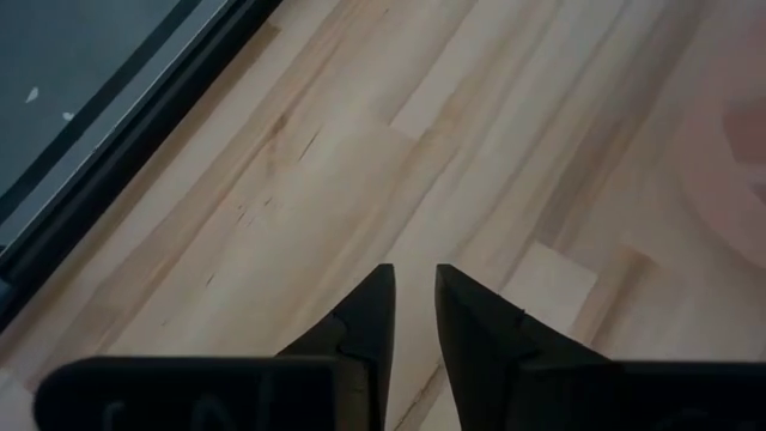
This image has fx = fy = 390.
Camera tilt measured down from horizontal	74°
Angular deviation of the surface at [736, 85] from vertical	90°
